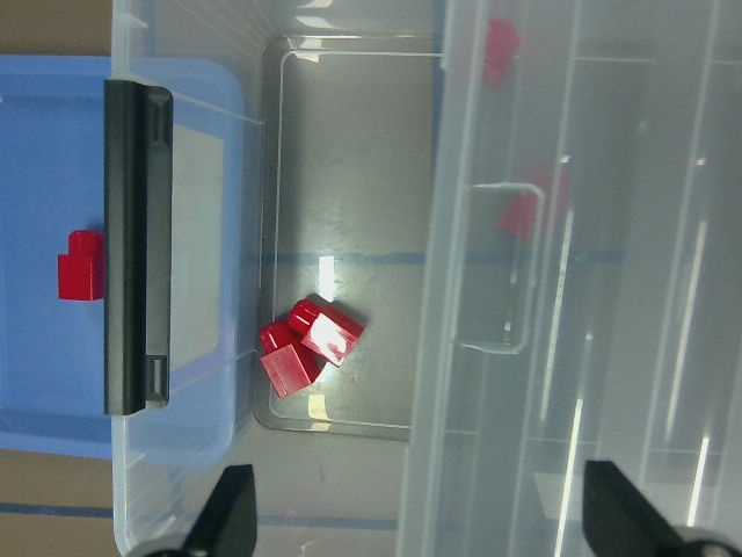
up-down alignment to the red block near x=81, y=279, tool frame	up 1.1 in
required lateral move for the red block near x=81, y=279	left
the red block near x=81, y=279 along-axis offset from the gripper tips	10.9 in
